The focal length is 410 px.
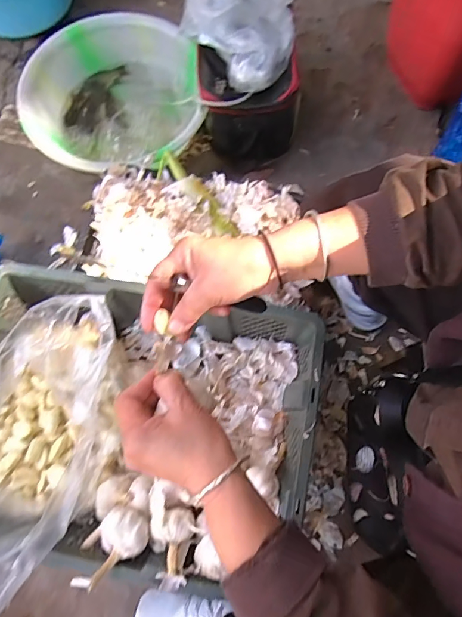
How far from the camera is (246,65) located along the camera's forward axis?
74.1cm

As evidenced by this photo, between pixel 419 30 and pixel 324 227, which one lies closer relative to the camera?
pixel 324 227

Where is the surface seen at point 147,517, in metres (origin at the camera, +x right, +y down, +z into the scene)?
(-0.101, 0.257, 0.528)

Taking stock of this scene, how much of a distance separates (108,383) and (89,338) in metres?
0.095

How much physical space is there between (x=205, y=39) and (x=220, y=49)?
0.034 m

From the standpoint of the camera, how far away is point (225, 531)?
307 mm

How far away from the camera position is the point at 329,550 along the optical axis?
72.3 centimetres

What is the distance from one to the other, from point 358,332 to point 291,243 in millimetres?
534

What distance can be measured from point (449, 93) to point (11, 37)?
1.099m

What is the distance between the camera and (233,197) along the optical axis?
0.746 metres

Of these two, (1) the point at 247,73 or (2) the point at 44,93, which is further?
(2) the point at 44,93

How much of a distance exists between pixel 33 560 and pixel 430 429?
452 millimetres

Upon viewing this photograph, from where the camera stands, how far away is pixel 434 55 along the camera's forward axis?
83.3cm

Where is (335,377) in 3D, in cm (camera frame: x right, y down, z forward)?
(20.4, 13.3, 78.9)

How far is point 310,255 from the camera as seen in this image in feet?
1.085

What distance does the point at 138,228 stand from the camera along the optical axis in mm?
720

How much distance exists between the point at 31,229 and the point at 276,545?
871 mm

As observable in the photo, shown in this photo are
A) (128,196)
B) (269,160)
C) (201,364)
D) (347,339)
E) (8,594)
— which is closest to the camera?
(8,594)

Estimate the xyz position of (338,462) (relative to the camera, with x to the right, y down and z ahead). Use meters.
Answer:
(0.202, 0.283, 0.758)

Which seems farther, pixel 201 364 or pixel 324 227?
pixel 201 364

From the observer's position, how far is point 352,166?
0.903 m

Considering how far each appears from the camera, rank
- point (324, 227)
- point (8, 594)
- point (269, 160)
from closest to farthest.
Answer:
point (324, 227) < point (8, 594) < point (269, 160)

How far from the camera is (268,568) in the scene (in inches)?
11.35
